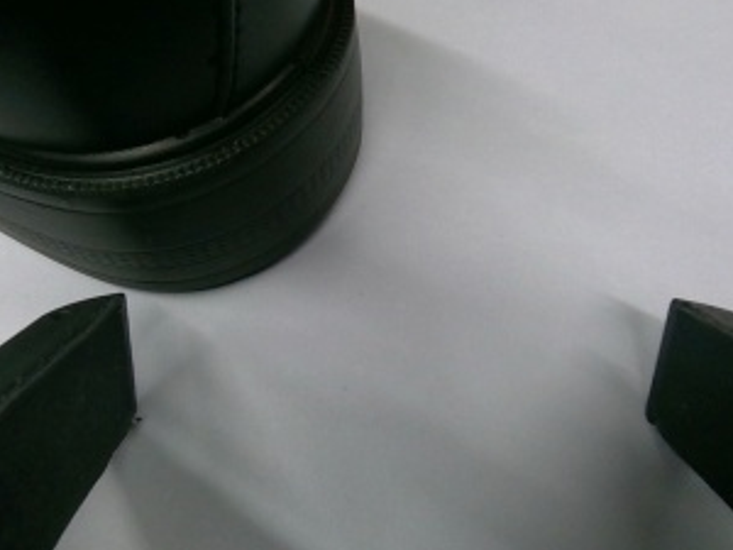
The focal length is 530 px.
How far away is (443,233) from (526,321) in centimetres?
3.1

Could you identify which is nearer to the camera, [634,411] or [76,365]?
[76,365]

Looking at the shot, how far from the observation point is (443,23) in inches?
6.61

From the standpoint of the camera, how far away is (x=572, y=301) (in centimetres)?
13.8

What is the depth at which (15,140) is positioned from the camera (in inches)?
3.52

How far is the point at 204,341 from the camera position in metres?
0.13

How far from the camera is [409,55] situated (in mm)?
164

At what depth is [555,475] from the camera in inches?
4.87

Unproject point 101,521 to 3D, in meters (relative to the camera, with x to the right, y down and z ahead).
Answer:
(-0.048, 0.045, 0.094)

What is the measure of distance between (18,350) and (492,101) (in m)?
0.14

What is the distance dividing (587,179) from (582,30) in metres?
0.05

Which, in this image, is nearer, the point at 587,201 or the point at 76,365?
the point at 76,365

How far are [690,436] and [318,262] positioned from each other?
3.49 inches

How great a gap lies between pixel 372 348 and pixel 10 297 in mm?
96

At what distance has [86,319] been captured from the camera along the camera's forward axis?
0.259ft

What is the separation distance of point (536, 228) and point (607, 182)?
25 millimetres

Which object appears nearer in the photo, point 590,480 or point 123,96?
point 123,96

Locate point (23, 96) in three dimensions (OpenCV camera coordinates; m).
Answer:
(-0.052, -0.027, 0.077)

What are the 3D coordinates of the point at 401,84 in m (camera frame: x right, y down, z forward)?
(0.011, -0.058, 0.162)

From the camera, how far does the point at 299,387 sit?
0.423 feet

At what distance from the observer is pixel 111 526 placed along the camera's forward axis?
94mm
